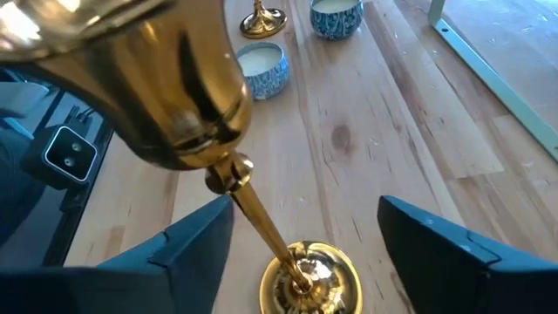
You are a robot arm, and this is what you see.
<question>In gripper terms, how much left/right and up/down until the tool tip points at the gold holder seen at <262, 24> (inches)? Leave out the unit. Positive means right and down.</question>
<answer>-1.6, -3.5</answer>
<question>In gripper terms, how much left/right and up/down until the tool tip points at the low round cup seen at <336, 25> (inches)? Leave out the unit. Positive means right and down.</question>
<answer>1.8, -3.3</answer>
<question>In gripper terms, how much left/right and up/down until the tool tip points at the round patterned cup seen at <260, 57> (inches)? Leave out the unit. Use signs: + is right and down.</question>
<answer>-1.5, -2.0</answer>
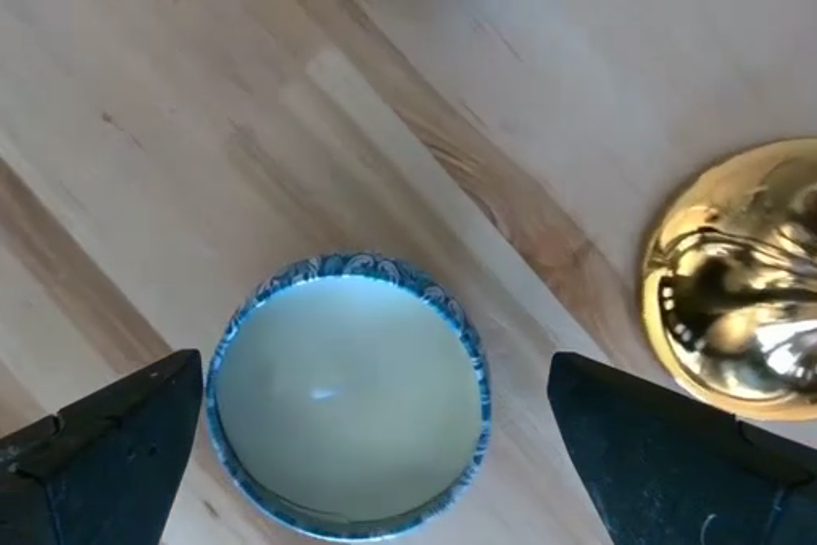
<question>In gripper terms, how much left/right and up/down until the tool tip points at the gold holder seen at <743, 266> (inches)? Leave out the unit. Count right and down as positive.</question>
<answer>3.2, -0.9</answer>
